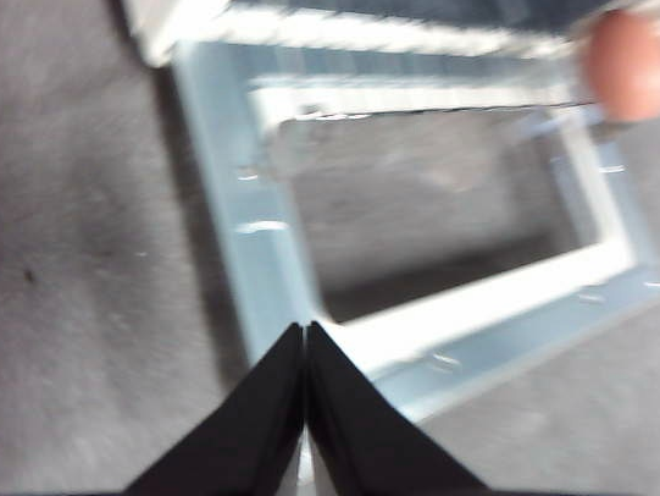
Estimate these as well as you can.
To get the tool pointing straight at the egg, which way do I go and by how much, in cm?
right by 18.1 cm / up by 3.6 cm
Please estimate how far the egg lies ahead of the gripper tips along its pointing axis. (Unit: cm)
approx. 21.4 cm
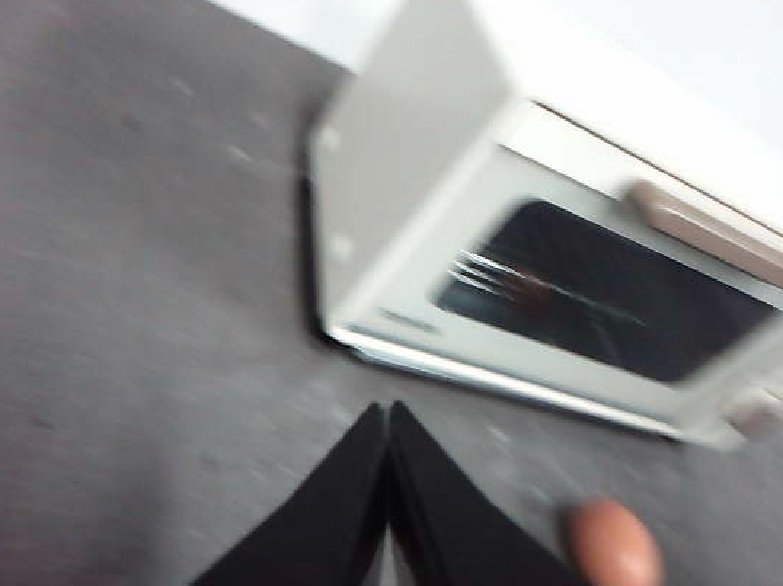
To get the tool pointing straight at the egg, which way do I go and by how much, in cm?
right by 12.7 cm / down by 21.4 cm
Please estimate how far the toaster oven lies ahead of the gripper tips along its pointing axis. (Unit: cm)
approx. 21.9 cm
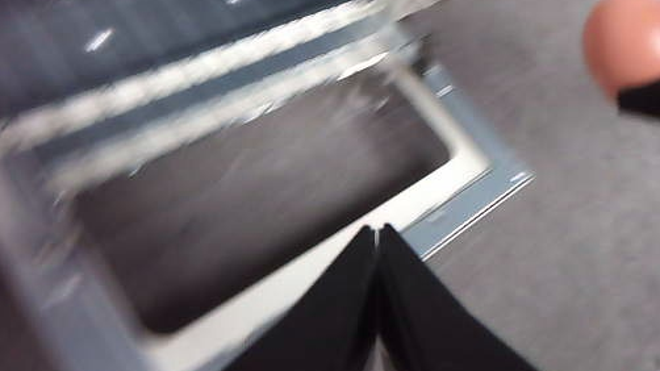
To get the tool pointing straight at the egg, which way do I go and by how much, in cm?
right by 9.7 cm / up by 0.9 cm
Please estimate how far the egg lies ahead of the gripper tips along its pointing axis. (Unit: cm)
approx. 11.0 cm
